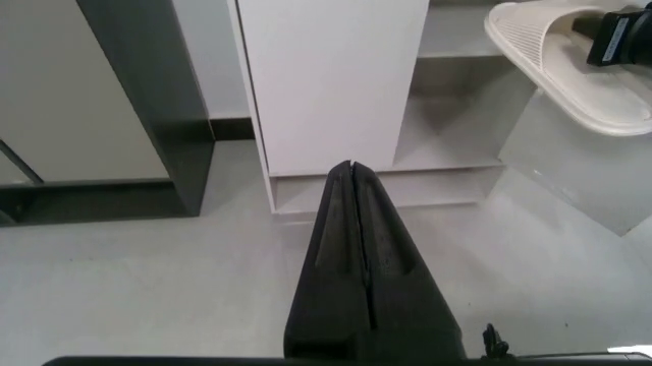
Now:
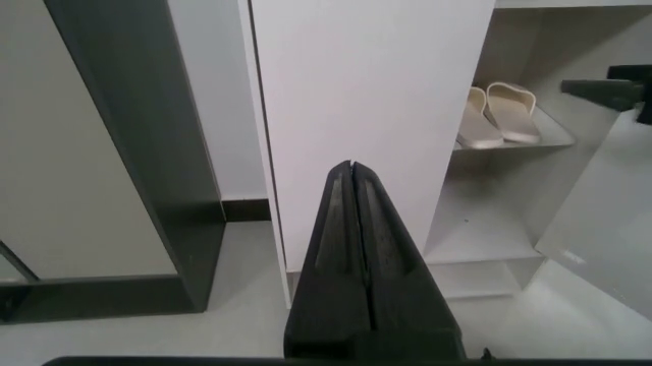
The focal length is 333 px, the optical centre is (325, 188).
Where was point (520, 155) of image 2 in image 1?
[491, 70]
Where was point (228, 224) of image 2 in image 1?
[217, 142]
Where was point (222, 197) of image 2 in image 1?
[210, 116]
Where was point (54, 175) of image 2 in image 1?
[45, 74]
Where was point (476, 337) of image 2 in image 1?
[439, 237]
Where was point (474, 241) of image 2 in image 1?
[442, 151]
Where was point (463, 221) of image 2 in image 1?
[434, 134]
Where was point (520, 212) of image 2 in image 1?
[487, 127]
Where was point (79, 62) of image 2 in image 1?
out of view
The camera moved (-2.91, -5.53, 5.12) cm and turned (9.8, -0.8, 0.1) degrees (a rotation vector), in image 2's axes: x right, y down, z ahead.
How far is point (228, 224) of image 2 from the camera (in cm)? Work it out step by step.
In image 1: (217, 142)
Lens distortion: small
Corrected for the turn = (217, 142) rotated by (-9.8, 0.8, -0.1) degrees = (223, 200)
Shift in y = 200 - 224 = -24 px
Pixels from centre = 200 - 188 = 12 px
Depth = (focal length * move down - pixels from centre * move ahead) / shift = (333 * (-5.53) - 12 * 5.12) / (-24) = (-1841.49 - 61.44) / (-24) = -1902.93 / (-24) = 79.3 cm
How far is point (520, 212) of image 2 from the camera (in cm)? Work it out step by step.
In image 1: (487, 127)
Lens distortion: small
Corrected for the turn = (487, 127) rotated by (-9.8, 0.8, -0.1) degrees = (490, 184)
Shift in x = 490 - 520 = -30 px
Pixels from centre = 490 - 325 = 165 px
Depth = (focal length * move right - pixels from centre * move ahead) / shift = (333 * (-2.91) - 165 * 5.12) / (-30) = (-969.03 - 844.8) / (-30) = -1813.83 / (-30) = 60.5 cm
